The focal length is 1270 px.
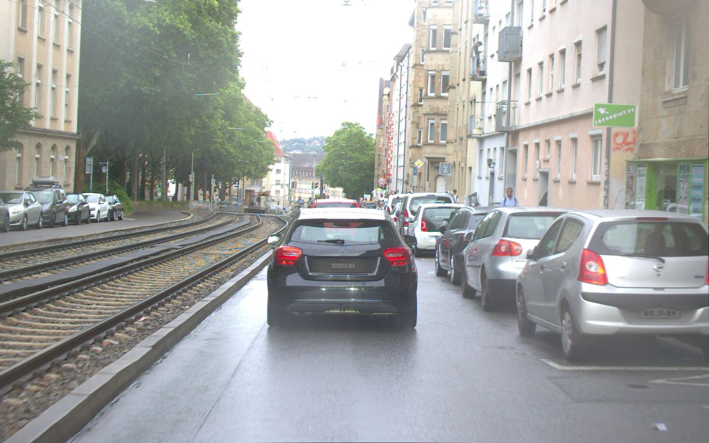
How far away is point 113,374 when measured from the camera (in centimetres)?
1051

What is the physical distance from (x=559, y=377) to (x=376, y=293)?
330 centimetres

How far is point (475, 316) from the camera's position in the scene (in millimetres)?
16993

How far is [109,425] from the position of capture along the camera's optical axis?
8451 millimetres

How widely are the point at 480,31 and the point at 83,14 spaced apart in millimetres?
24778

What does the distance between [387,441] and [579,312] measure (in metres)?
4.31

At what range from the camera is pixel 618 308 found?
11.8 meters

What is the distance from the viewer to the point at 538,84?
4630cm

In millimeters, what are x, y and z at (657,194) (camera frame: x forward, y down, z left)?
(26503, -468, -6399)

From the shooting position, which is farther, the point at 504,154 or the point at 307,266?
the point at 504,154

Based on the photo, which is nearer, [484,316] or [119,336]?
[119,336]

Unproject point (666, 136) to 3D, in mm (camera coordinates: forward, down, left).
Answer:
(26877, -1707, -6675)

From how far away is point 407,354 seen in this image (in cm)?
1256

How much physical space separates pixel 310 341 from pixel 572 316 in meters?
2.93

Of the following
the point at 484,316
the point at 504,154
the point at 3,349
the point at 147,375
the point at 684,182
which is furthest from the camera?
the point at 504,154

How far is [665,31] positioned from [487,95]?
3645 centimetres

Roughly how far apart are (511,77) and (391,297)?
4095 cm

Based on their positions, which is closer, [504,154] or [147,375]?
[147,375]

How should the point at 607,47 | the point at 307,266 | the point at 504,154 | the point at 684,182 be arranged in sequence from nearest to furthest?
the point at 307,266, the point at 684,182, the point at 607,47, the point at 504,154

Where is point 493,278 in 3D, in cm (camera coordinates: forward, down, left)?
(1733, 84, -194)

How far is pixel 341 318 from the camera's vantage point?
558 inches

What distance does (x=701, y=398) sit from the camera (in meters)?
10.1

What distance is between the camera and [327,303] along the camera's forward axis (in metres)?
14.0
